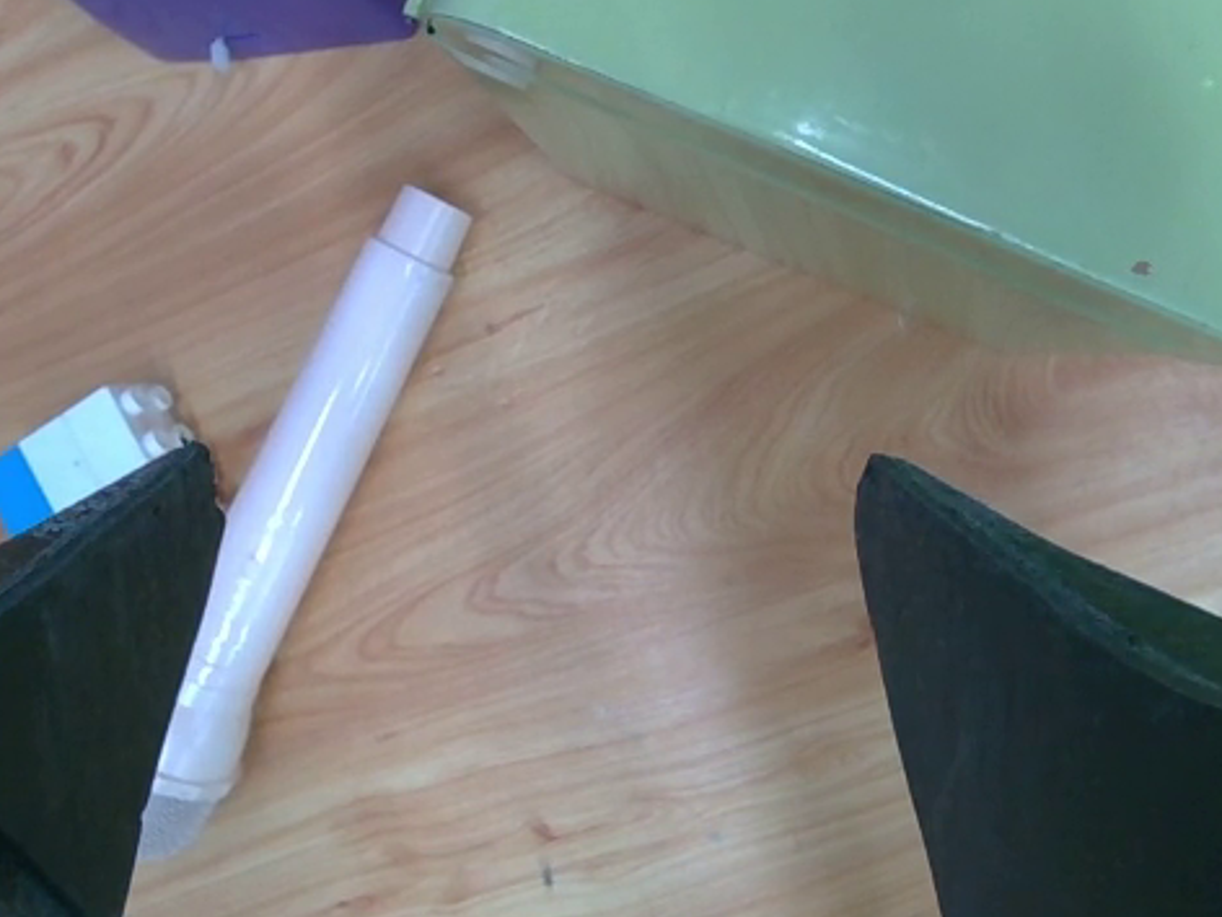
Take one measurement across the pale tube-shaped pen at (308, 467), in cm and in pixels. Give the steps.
True size ≈ 20.7 cm
Edges: (164, 797), (428, 194)
Size in pixels = √((428 − 164)² + (797 − 194)²) = 658 px
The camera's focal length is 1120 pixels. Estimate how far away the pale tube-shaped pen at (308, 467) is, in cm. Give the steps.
Distance from the camera = focal length × true size / size in pixels = 1120 × 20.7 / 658 = 35.2 cm
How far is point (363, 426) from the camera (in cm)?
36.2
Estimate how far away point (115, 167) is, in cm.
40.2
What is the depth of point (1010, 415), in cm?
34.7
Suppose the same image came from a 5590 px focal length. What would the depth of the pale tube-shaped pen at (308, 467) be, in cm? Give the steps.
Distance from the camera = focal length × true size / size in pixels = 5590 × 20.7 / 658 = 175.9 cm
